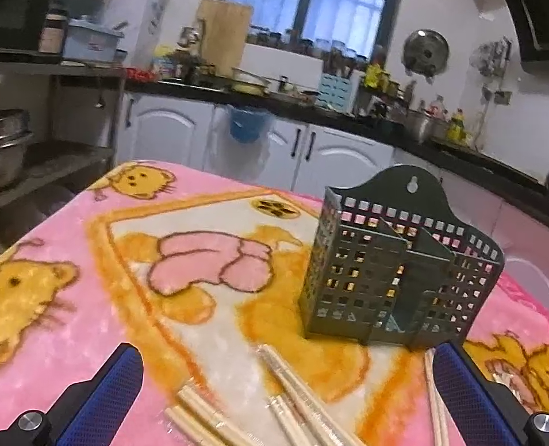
foreground pick, the surface at (184, 269) vs the surface at (113, 366) ... the surface at (113, 366)
foreground pick, the dark green perforated utensil holder near (391, 271) vs the pink cartoon blanket near (12, 346) ... the pink cartoon blanket
foreground pick, the surface at (277, 220) vs the surface at (269, 362) ... the surface at (269, 362)
foreground pick, the surface at (95, 22) vs the surface at (240, 249) ... the surface at (240, 249)
the dark green perforated utensil holder near (391, 271)–the surface at (388, 329) distance ... 2.5 in
range to the surface at (388, 329) ... 12.1 in
distance from the surface at (95, 22) to the pink cartoon blanket near (12, 346) ... 57.9 in
